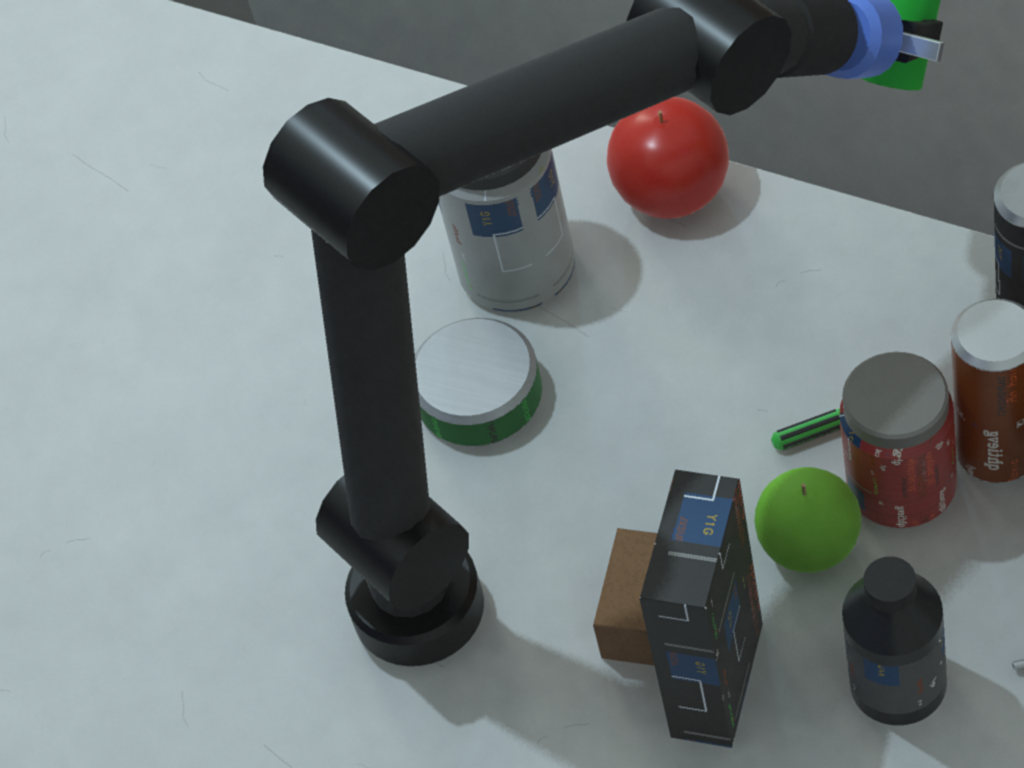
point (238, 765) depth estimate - 1.8 m.
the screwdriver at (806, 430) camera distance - 1.9 m.
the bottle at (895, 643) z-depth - 1.7 m.
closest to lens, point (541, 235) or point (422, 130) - Point (422, 130).
